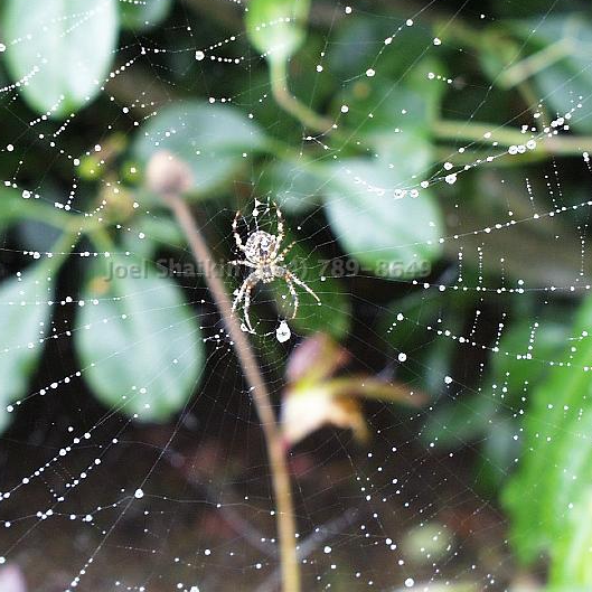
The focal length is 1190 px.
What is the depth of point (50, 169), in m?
0.237
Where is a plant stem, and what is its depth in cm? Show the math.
Pixel: (254, 388)
Opposite edges: (180, 197), (298, 590)
Apparent size = sqrt((298 - 180)^2 + (590 - 197)^2) = 410 px
Physical size ≈ 8.7 cm
Distance from the camera = focal length * physical size / apparent size = 1190 * 8.7 / 410 = 25.3 cm
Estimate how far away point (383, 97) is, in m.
0.235
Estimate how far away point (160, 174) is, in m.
0.234
